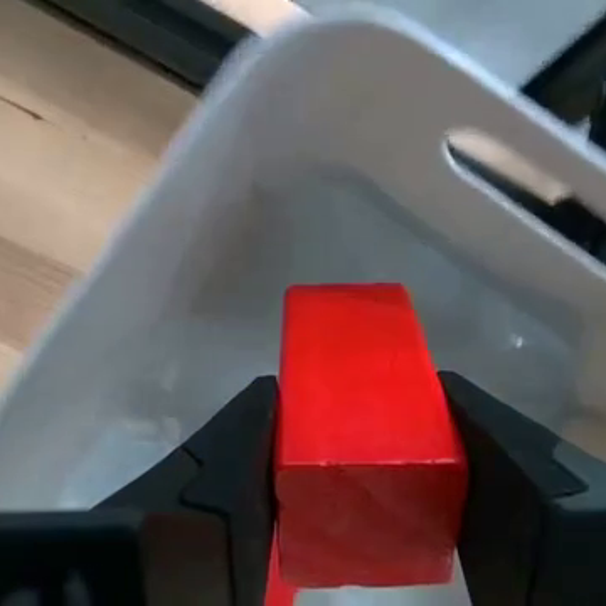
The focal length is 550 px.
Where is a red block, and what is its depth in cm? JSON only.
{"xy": [364, 428], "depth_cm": 8.6}
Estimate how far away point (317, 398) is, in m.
0.092
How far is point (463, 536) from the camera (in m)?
0.083
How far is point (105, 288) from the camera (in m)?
0.099
